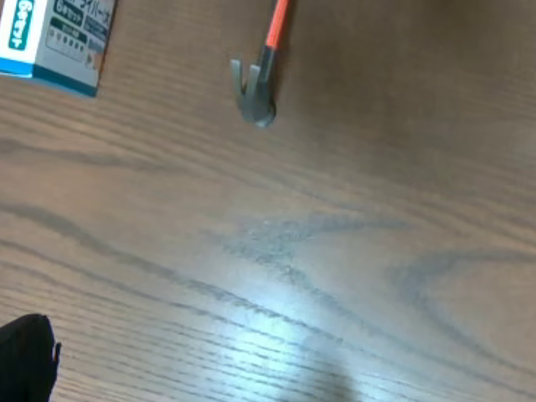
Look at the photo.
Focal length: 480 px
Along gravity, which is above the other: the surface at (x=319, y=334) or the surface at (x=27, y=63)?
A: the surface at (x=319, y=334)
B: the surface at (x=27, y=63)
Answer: B
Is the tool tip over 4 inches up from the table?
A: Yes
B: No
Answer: A
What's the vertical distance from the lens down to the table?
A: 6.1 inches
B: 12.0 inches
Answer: B
